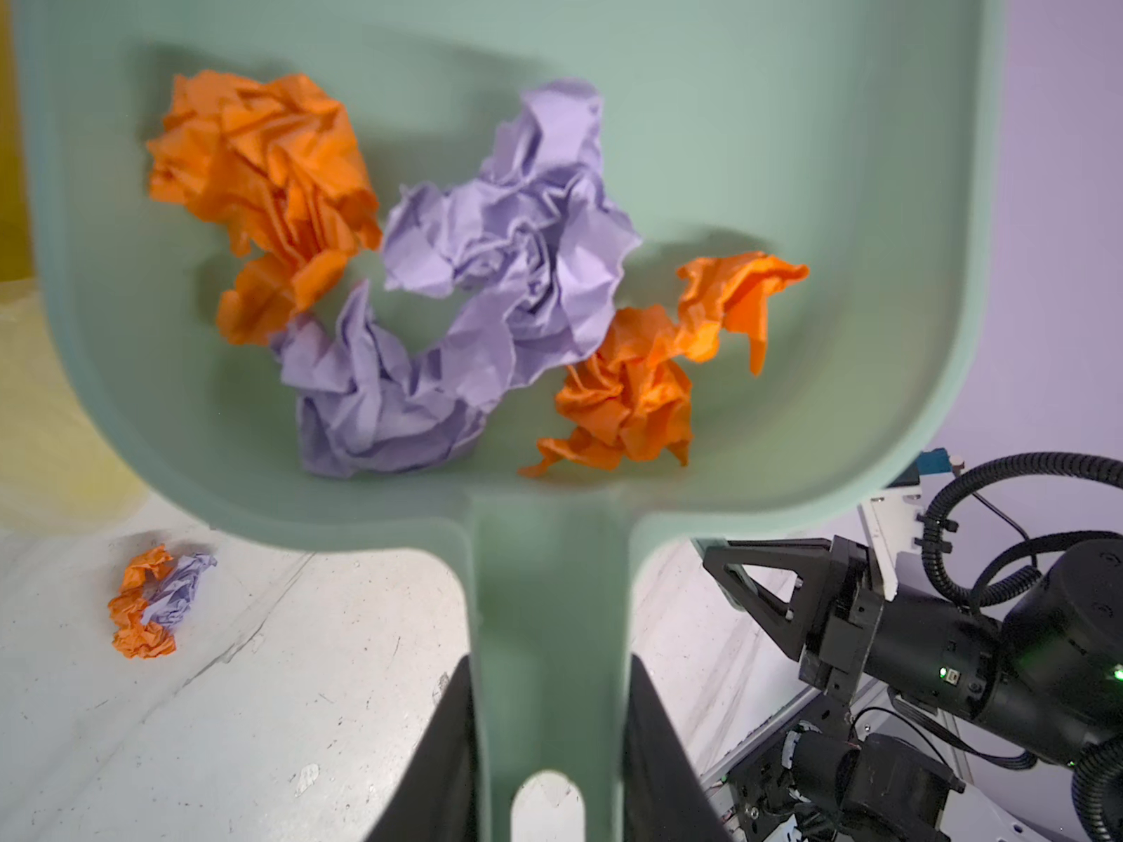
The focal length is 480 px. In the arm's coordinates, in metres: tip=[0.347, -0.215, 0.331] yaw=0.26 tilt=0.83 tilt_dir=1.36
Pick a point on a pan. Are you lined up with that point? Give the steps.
Pan: at (801, 183)
Going straight down, the gripper lands at: (548, 689)
Gap right in the image: about 0.036 m
Gap up in the image: about 0.092 m
Image right, in the arm's axes = (cos(yaw), sin(yaw)) = (cos(0.26), sin(0.26)) = (0.966, 0.257)
Image up, in the arm's axes = (-sin(yaw), cos(yaw)) = (-0.257, 0.966)
Move = gap right * image right + gap up * image up = 0.036 * (0.966, 0.257) + 0.092 * (-0.257, 0.966) = (0.011, 0.098) m
Goal = tip + move = (0.347, -0.215) + (0.011, 0.098) = (0.358, -0.117) m
Distance to move = sqrt(0.011^2 + 0.098^2) = 0.099 m
Lined up (within 0.02 m)? 0.099 >= 0.02, so no
